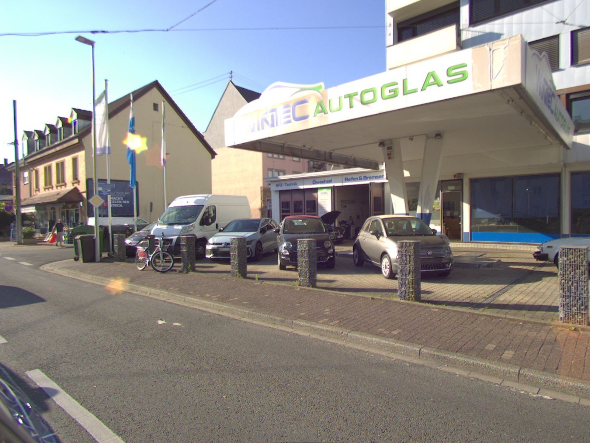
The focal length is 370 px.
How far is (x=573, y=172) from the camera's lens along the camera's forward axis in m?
13.5

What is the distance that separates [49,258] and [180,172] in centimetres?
1645

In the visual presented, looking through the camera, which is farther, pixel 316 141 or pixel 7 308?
pixel 316 141

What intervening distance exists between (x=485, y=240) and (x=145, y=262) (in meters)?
13.5

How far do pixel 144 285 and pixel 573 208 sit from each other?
15050mm

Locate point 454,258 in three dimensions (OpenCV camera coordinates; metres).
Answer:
(3.68, 0.83, 8.33)

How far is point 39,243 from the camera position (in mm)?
30134

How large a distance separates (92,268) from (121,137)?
20.3 metres

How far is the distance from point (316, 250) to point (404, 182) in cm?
572

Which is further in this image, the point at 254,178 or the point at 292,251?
the point at 254,178

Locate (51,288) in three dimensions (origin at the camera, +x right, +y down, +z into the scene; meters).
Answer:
(-6.07, 1.62, 9.45)

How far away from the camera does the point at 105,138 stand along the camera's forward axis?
641 inches

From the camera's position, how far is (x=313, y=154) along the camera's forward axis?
14.2 m

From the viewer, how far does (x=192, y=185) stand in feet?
114

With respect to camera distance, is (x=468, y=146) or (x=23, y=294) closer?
(x=23, y=294)

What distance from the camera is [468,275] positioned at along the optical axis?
8.91 m

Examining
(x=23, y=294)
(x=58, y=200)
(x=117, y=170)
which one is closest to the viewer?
(x=23, y=294)

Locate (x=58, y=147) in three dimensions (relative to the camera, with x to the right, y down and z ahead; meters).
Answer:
(-19.13, -5.83, 30.58)

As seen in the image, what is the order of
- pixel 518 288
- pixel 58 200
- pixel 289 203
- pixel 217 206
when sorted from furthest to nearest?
pixel 58 200, pixel 289 203, pixel 217 206, pixel 518 288

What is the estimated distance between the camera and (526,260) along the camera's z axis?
11.6 meters

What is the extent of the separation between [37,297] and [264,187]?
3368 centimetres

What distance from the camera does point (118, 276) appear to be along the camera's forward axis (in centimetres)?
1065

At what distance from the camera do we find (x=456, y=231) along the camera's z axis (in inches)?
773
